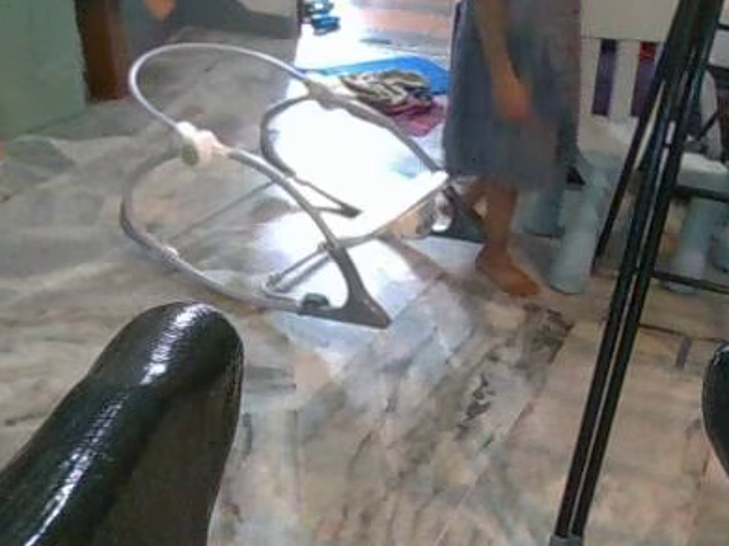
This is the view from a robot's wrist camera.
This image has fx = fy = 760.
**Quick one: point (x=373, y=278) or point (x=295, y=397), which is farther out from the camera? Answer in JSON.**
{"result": "point (x=373, y=278)"}

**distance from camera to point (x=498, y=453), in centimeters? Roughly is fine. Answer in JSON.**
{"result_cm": 111}

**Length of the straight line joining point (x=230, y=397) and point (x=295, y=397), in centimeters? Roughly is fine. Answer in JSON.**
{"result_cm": 112}

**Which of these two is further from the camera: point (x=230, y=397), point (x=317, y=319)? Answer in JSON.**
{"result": "point (x=317, y=319)"}

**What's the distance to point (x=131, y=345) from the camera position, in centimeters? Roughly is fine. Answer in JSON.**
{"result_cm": 9}

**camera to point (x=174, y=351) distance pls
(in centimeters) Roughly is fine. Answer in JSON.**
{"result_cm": 8}

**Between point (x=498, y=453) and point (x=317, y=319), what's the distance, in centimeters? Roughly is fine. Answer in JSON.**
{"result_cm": 43}

